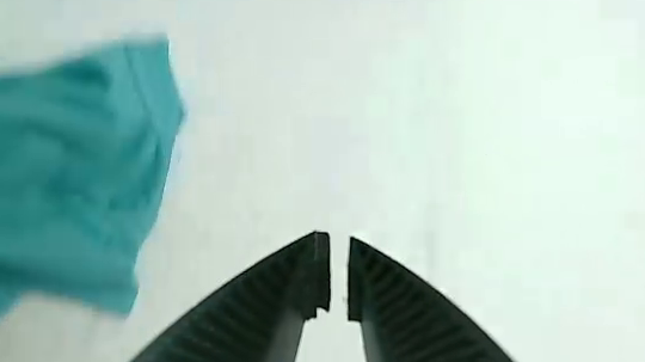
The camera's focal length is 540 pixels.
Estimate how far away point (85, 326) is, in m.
0.310
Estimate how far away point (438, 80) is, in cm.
38.5
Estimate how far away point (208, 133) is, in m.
0.354
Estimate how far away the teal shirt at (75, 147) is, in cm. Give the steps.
True size ≈ 15.4 cm
Endpoints: (75, 60), (75, 298)
Size in pixels = 298 - 60 = 238 px
Distance = focal length * true size / size in pixels = 540 * 15.4 / 238 = 34.9 cm
